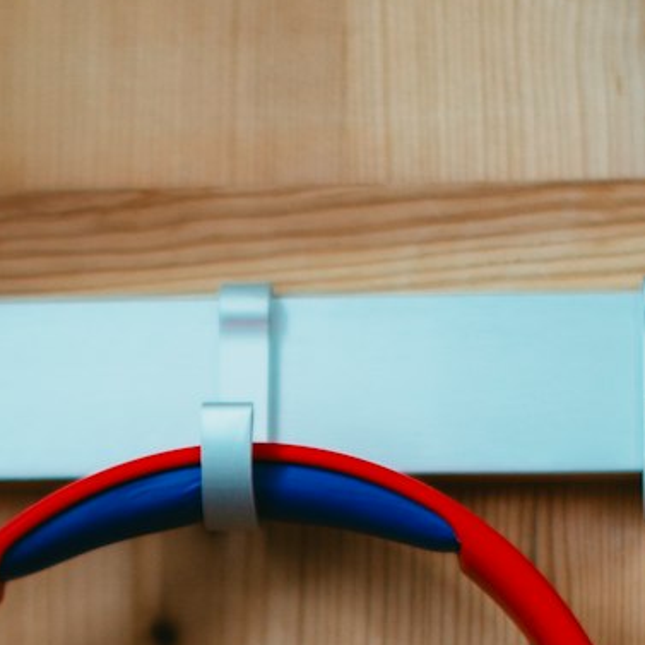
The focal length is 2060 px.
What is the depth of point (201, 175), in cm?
41.4
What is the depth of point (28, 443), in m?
0.402
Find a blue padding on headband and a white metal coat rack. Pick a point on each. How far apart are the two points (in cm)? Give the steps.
Blue padding on headband: pixel (189, 503), depth ≈ 36.6 cm
White metal coat rack: pixel (24, 397), depth ≈ 40.2 cm
Difference across the image ≈ 3.7 cm
Depth difference = 40.2 − 36.6 = 3.6 cm
Total distance = √(difference across the image² + depth difference²) = √(3.7² + 3.6²) = 5.2 cm
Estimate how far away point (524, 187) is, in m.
0.397
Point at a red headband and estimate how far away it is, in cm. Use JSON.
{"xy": [481, 568], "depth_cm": 35.2}
